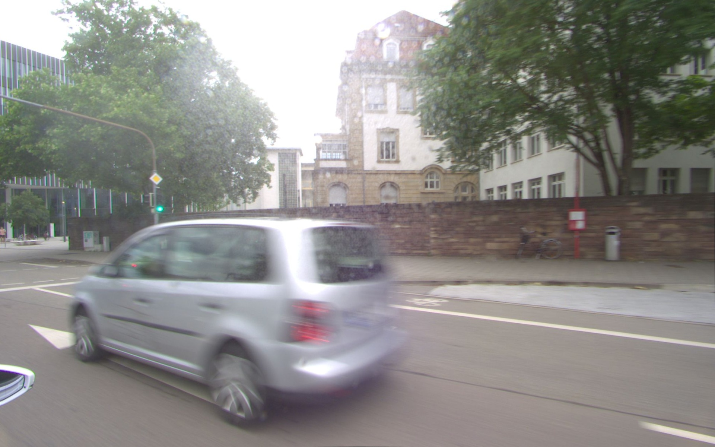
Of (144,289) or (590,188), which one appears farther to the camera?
(590,188)

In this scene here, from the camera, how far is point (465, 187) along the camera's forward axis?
36517mm

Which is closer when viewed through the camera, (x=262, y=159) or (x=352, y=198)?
(x=262, y=159)

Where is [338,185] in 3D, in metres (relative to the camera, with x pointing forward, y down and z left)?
(33.13, -3.89, 1.74)

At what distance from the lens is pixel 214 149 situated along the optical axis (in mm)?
22399

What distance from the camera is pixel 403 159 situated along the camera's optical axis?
109 ft

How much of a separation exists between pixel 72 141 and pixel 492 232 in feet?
65.2

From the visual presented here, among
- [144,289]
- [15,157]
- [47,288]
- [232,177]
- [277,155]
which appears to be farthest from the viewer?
[277,155]

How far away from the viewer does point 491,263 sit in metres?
13.3

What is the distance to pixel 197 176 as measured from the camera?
30.8m

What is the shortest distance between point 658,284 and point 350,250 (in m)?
9.94

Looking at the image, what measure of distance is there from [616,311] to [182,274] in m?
7.76

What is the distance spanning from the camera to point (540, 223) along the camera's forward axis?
46.4 feet

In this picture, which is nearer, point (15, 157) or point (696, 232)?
point (696, 232)

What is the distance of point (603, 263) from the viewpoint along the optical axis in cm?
1233

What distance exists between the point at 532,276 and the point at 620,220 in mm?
5423

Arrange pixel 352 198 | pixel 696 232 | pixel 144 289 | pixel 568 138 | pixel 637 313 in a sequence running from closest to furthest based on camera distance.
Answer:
pixel 144 289
pixel 637 313
pixel 568 138
pixel 696 232
pixel 352 198

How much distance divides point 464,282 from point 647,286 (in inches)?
170

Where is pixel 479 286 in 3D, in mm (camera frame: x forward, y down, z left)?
(9860, 1457, -3272)

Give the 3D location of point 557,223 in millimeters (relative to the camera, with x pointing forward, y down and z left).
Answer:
(13916, -242, -7605)

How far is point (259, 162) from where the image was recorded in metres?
29.9

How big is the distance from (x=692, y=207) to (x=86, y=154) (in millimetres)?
26258

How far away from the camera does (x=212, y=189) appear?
29.6 metres
